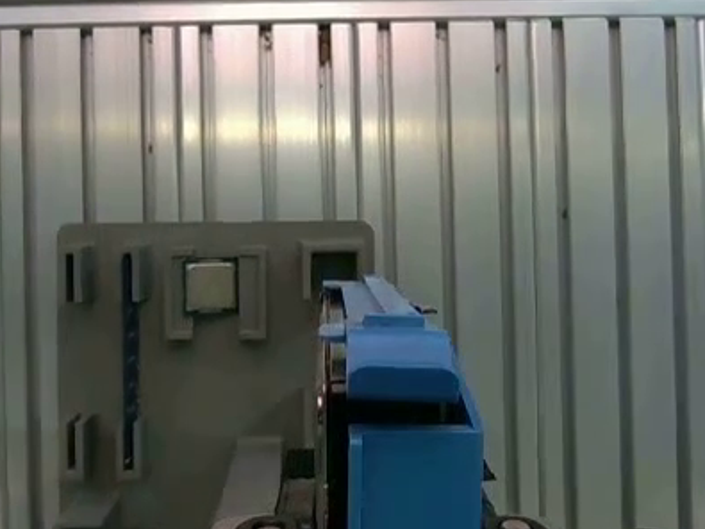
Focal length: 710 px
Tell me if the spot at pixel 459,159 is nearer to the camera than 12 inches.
no
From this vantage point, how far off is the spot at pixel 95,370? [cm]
about 46.3 centimetres
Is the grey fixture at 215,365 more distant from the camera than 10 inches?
yes
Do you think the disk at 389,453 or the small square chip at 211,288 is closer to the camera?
the disk
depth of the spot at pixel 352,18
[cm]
about 47.0 centimetres
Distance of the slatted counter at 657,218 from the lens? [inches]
about 19.4 inches
